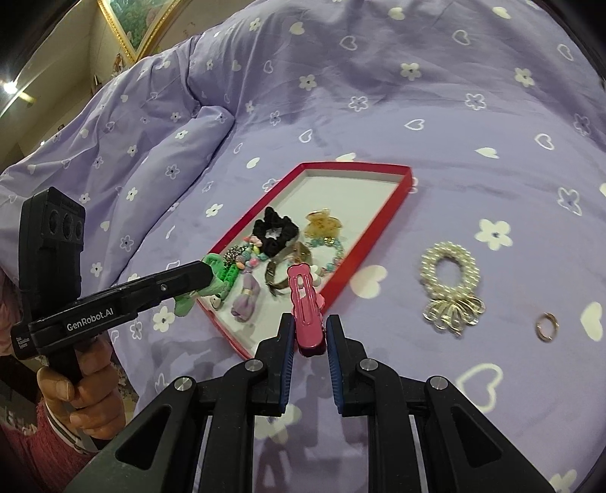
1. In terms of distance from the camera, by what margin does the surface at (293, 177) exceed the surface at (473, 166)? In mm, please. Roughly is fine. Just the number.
167
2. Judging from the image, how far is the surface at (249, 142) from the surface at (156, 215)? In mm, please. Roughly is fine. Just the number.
345
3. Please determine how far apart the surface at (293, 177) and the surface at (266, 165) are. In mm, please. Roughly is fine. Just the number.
126
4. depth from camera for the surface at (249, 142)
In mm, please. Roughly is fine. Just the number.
584
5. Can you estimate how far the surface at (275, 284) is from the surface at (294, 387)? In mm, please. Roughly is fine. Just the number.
115
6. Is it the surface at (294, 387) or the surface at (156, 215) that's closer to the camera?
surface at (294, 387)
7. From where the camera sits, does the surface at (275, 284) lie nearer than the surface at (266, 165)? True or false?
True
